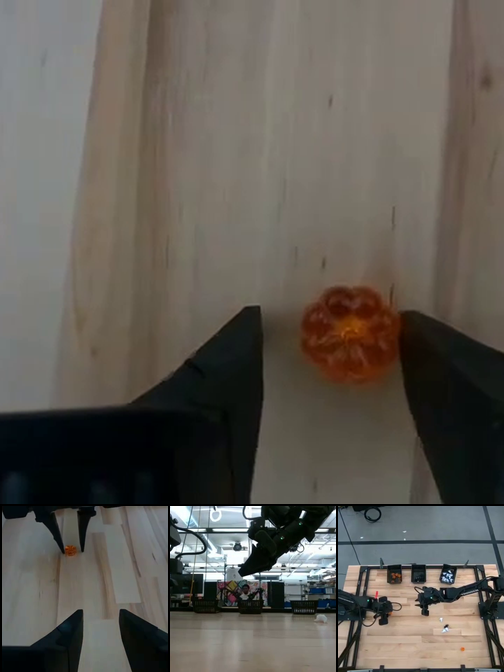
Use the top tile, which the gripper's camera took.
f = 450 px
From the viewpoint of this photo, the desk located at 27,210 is 12.8 centimetres away.
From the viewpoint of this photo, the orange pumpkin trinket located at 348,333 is 10.0 centimetres away.
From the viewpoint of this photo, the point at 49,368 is 12.5 centimetres away.
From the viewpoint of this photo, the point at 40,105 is 12.9 centimetres away.
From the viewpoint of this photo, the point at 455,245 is 10.9 centimetres away.
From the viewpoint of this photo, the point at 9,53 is 13.1 centimetres away.
